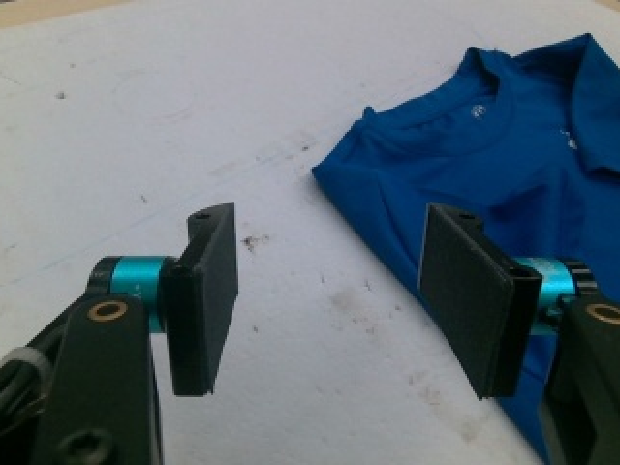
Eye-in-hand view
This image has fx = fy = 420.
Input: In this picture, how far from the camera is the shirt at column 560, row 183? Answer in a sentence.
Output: From where the picture was taken, the shirt at column 560, row 183 is about 24.4 cm away.
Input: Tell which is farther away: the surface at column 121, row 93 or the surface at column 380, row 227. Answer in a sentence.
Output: Comparing the surface at column 121, row 93 with the surface at column 380, row 227, the object at greater depth is the surface at column 121, row 93.
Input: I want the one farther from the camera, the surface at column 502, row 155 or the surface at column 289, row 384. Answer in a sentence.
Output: From the camera's viewpoint, the farther of the surface at column 502, row 155 and the surface at column 289, row 384 is the surface at column 502, row 155.
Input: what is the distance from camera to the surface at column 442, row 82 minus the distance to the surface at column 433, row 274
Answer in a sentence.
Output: Compared with the surface at column 433, row 274, the surface at column 442, row 82 is farther from the lens by 20.1 cm.
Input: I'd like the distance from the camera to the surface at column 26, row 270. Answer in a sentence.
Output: In this image, the depth of the surface at column 26, row 270 is roughly 17.5 cm.
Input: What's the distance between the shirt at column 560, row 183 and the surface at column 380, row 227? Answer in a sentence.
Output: The 3D distance between the shirt at column 560, row 183 and the surface at column 380, row 227 comes to 11.9 cm.
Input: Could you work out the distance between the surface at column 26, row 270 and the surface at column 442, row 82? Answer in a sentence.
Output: The real-world distance between the surface at column 26, row 270 and the surface at column 442, row 82 is approximately 29.0 cm.
